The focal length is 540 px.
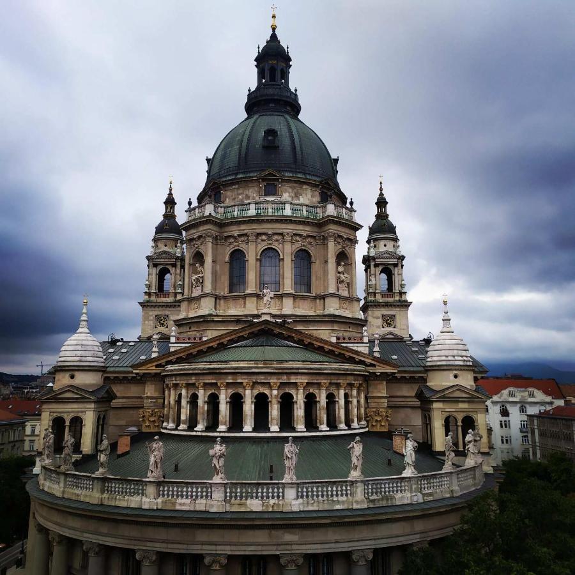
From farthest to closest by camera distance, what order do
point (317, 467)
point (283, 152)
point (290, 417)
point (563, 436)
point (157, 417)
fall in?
point (563, 436) > point (283, 152) > point (157, 417) > point (290, 417) > point (317, 467)

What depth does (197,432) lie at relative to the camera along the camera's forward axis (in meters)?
33.4

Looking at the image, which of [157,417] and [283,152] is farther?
[283,152]

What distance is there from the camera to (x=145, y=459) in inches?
1212

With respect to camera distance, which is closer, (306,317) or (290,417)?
(290,417)

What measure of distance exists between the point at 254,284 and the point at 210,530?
2431cm

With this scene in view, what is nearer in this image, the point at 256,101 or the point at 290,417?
the point at 290,417

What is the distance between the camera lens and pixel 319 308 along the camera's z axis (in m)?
45.2

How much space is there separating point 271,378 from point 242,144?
25.6 metres

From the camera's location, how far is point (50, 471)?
28734mm

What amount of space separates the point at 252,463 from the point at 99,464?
7.53 m

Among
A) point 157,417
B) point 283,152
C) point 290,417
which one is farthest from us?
point 283,152

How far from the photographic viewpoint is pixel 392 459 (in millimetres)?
31375

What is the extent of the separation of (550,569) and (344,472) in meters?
10.4

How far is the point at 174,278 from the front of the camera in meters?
71.3

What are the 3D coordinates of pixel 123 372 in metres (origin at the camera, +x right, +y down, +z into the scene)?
(-14.13, 7.35, 46.59)

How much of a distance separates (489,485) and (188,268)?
29.5 metres

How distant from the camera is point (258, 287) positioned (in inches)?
1773

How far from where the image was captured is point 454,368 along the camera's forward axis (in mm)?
40062

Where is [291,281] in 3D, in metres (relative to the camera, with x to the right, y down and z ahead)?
(0.29, -0.50, 44.66)

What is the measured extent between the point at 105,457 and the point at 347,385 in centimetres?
1596

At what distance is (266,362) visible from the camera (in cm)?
3244

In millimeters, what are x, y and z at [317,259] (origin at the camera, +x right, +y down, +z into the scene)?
(2603, -2438, 46344)
